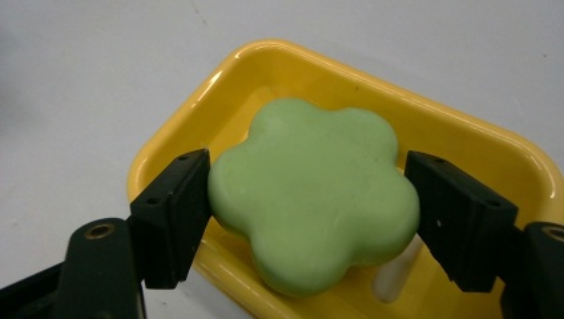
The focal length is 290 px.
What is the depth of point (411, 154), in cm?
9.2
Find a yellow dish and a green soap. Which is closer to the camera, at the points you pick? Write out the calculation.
Yellow dish: pixel (270, 69), depth: about 13.1 cm
Green soap: pixel (311, 194), depth: about 7.4 cm
Depths: 7.4 < 13.1
Answer: green soap
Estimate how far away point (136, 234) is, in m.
0.065
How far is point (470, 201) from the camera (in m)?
0.065
